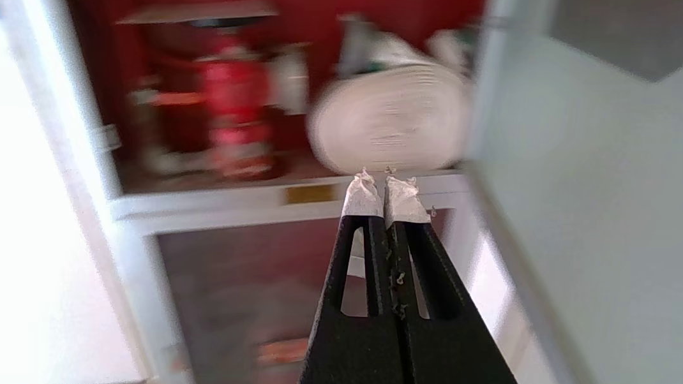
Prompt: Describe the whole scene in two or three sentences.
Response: An open cabinet with a white frame and a dark red interior holds a large off-white roll that looks like a fire hose, next to a red fitting. Below the shelf is another section that looks dark and glassy, with a pale panel standing to the right. A black two-fingered gripper with whitish wrapped tips points toward the cabinet from the bottom of the view.

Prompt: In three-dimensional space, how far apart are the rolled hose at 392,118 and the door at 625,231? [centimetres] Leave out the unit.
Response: 42.7

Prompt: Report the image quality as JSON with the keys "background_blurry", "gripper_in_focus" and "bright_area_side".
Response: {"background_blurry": true, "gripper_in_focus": true, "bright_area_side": "left"}

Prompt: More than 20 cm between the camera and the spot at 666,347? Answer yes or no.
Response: yes

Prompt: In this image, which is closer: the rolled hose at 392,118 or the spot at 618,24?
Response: spot at 618,24

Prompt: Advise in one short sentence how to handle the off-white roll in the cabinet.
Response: Grip it firmly across its layers and keep it level so it doesn't unroll.

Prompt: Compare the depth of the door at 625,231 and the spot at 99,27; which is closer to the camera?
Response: door at 625,231

